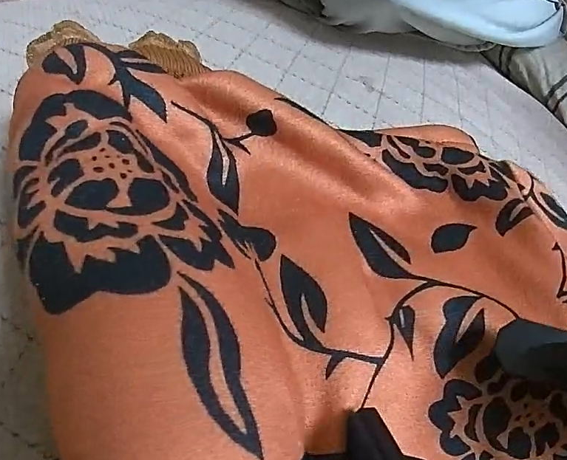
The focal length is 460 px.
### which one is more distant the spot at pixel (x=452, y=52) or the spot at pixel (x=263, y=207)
The spot at pixel (x=452, y=52), I'd say.

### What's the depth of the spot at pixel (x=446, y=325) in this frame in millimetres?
Close to 152 millimeters.

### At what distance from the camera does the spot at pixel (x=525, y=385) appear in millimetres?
145 millimeters.

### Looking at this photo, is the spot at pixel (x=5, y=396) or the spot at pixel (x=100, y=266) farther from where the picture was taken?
My answer is the spot at pixel (x=5, y=396).

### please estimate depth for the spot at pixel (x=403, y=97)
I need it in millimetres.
Depth: 340 millimeters.

